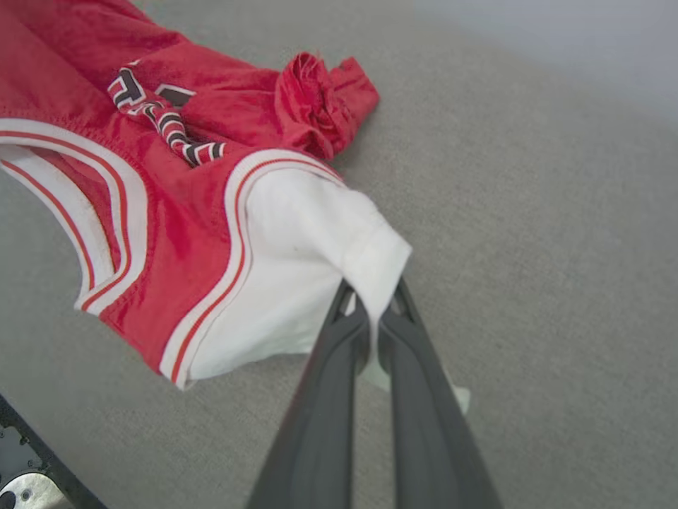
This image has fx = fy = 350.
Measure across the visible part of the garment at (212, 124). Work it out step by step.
Actual span ≈ 21.5 cm
Opposite edges: (51, 211), (324, 65)
Apparent span = √((324 − 51)² + (211 − 65)²) = 310 px
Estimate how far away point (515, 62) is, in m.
0.347
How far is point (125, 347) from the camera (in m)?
0.245
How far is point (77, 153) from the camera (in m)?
0.214
